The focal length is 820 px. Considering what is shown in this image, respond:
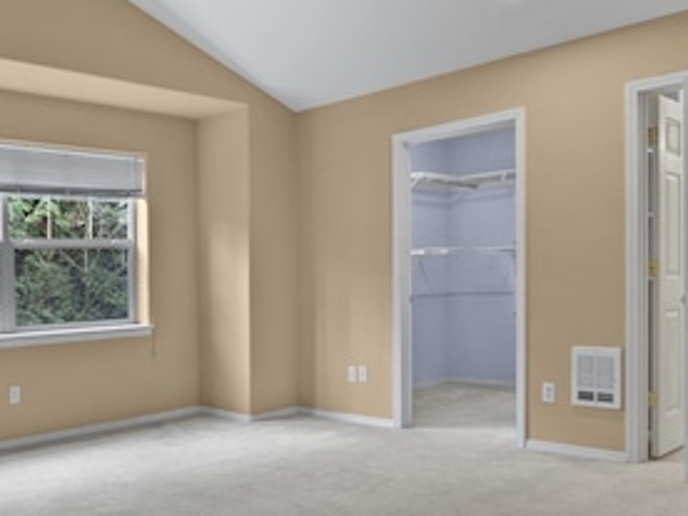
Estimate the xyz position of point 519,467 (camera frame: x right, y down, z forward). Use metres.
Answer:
(0.94, 1.17, 4.81)

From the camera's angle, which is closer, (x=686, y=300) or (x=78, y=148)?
(x=686, y=300)

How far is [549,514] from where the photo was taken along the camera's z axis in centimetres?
386

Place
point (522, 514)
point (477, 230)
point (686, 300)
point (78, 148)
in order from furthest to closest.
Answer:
point (477, 230)
point (78, 148)
point (686, 300)
point (522, 514)

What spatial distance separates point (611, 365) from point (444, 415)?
177cm

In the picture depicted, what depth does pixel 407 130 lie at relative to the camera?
597 cm

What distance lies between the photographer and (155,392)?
598cm

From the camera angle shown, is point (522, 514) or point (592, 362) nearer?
point (522, 514)

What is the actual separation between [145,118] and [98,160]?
569mm

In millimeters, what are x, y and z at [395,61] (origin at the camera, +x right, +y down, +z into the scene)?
(297, -1299, 5691)

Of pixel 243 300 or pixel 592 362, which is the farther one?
pixel 243 300

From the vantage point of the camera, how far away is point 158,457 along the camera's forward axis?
480 centimetres

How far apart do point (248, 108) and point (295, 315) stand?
165cm

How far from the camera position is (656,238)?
16.8 feet

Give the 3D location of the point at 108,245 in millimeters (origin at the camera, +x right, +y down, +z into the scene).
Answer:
(-1696, -91, 5717)

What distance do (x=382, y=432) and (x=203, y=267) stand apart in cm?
185

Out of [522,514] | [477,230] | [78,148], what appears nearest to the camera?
[522,514]

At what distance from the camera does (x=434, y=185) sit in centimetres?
854

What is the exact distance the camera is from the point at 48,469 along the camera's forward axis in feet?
14.5

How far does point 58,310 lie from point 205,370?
1343 millimetres

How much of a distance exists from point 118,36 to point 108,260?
164 centimetres

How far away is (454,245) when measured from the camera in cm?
880

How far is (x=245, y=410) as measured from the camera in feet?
19.9
